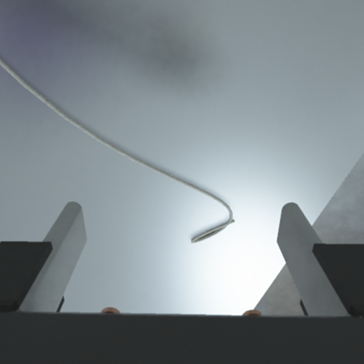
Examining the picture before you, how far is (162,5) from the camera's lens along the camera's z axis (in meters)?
0.303

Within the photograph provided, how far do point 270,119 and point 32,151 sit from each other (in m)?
0.281

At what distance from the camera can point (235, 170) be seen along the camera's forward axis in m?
0.380

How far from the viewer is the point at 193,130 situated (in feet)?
1.176

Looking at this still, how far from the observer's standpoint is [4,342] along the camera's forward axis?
63 mm

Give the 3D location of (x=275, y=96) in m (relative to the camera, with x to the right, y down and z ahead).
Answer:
(0.101, -0.092, 0.342)

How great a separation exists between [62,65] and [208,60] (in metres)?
0.153

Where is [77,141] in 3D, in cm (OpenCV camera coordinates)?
(-12.3, -4.8, 36.5)

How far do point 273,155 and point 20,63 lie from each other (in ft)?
0.975

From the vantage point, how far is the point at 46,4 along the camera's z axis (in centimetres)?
30.3

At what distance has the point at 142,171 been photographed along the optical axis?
0.382 metres

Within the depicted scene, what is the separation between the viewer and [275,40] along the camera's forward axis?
0.317 metres

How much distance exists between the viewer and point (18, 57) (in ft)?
1.064

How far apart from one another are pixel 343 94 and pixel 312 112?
35 mm

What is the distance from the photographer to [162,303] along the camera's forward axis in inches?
18.87

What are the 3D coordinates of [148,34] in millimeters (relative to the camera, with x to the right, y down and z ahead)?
(-33, -148, 315)
